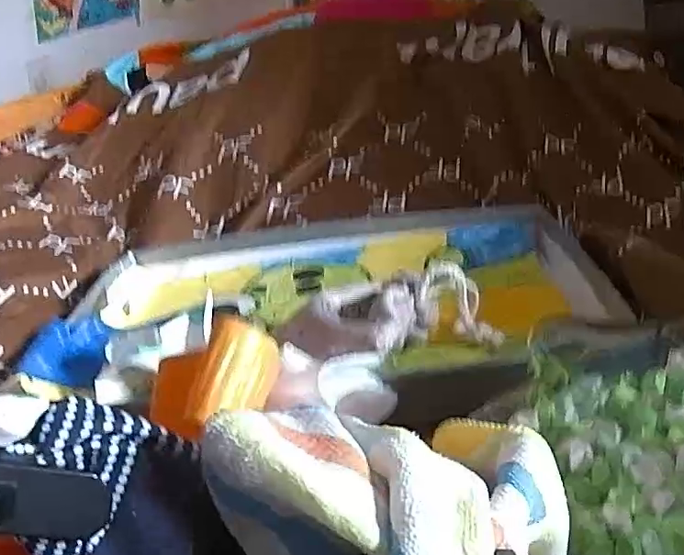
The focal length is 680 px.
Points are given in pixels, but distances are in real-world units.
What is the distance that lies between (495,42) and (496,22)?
44mm

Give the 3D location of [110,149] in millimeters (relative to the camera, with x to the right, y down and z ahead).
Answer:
(-280, -161, 782)

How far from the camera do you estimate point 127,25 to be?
127.8 cm

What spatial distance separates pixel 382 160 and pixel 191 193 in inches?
7.60

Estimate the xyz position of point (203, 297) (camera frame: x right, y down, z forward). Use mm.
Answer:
(-112, 14, 543)

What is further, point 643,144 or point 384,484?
point 643,144

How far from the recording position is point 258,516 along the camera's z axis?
0.449 feet

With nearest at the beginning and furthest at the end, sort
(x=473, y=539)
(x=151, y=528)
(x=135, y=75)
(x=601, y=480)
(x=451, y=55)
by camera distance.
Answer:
(x=473, y=539) < (x=151, y=528) < (x=601, y=480) < (x=451, y=55) < (x=135, y=75)

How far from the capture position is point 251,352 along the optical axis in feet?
0.792

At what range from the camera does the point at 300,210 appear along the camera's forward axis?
2.102ft

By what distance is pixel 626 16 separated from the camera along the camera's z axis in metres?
1.114

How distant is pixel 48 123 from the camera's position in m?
0.998

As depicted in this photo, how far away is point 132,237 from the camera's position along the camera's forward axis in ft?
2.128

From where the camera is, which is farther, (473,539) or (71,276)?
(71,276)

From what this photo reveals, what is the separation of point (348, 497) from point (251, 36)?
0.843 meters

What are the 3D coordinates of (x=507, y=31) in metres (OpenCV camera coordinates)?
(0.184, -0.298, 0.754)

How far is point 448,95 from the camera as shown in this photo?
71.0 cm

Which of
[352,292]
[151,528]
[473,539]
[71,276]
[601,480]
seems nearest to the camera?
[473,539]

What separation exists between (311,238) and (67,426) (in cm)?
40.8

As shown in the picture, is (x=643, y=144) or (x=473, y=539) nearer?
(x=473, y=539)

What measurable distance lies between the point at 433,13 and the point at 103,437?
778mm

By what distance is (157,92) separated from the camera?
854mm

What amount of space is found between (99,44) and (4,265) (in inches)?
36.77
